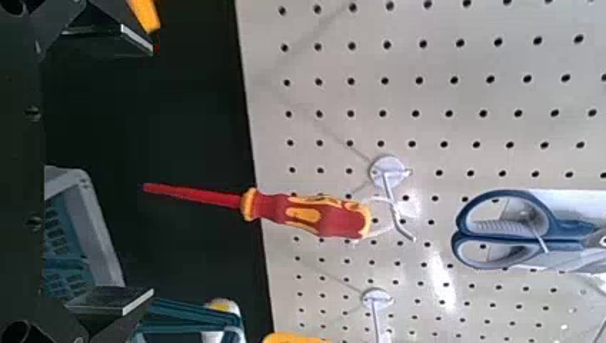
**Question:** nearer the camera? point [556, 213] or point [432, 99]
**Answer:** Point [556, 213]

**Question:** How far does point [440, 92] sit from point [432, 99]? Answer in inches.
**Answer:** About 0.3 in

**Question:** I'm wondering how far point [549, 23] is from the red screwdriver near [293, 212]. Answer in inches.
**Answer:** About 9.6 in

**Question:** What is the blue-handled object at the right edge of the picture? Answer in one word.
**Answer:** Scissors

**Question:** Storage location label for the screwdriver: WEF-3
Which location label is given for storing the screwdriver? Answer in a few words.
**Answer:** Location WEF-3

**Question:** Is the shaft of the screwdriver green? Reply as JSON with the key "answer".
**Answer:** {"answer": "no"}

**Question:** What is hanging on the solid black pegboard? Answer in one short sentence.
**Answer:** The pegboard is actually a pale whitish colour, not black, and tools are hanging on it.

